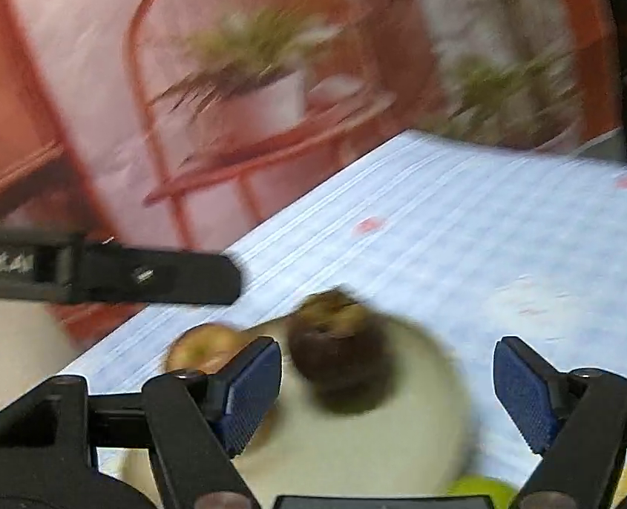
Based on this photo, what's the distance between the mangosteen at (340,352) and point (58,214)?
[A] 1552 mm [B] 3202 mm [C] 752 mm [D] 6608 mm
C
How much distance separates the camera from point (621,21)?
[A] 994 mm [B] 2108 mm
A
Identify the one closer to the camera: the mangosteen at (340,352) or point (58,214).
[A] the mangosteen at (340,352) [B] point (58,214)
A
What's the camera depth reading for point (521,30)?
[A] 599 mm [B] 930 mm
B
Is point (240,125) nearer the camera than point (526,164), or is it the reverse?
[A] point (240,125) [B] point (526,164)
B
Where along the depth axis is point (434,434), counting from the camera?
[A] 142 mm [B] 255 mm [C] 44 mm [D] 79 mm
B
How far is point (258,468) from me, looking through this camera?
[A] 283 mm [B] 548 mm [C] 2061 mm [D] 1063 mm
A
